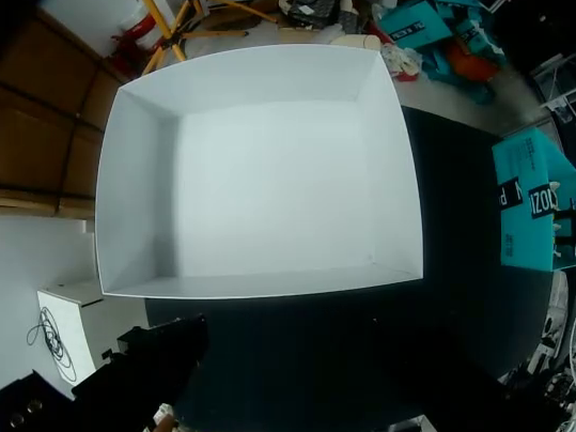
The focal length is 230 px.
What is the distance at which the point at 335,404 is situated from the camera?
0.313m

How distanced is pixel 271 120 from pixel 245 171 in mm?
101

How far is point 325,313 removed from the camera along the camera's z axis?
0.332m

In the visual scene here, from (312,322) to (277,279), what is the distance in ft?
0.359

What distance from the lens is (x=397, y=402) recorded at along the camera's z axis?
31.0cm

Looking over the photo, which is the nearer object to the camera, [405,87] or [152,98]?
[152,98]

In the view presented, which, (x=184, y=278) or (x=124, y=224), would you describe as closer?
(x=124, y=224)

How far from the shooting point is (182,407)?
0.308 m

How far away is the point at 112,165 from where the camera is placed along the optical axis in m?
0.234

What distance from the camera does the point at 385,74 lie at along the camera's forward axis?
0.228 m

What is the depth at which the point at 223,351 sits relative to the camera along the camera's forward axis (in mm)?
324

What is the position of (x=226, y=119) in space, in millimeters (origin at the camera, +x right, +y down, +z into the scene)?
(-107, -171, 360)

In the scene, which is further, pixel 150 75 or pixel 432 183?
pixel 432 183

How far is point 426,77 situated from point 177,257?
1.869 meters

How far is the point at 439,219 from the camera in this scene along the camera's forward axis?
347mm

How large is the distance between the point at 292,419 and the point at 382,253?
368 mm

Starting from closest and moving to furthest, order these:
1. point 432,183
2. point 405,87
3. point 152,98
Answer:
1. point 152,98
2. point 432,183
3. point 405,87

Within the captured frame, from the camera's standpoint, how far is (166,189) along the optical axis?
1.142 ft

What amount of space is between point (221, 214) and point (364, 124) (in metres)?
0.275

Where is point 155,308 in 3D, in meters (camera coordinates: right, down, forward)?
(-0.240, 0.161, 0.330)

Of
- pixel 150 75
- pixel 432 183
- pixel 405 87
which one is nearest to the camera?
pixel 150 75

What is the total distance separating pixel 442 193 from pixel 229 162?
1.271 feet

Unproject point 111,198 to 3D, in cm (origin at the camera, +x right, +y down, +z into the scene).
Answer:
(-23.6, -3.1, 23.4)
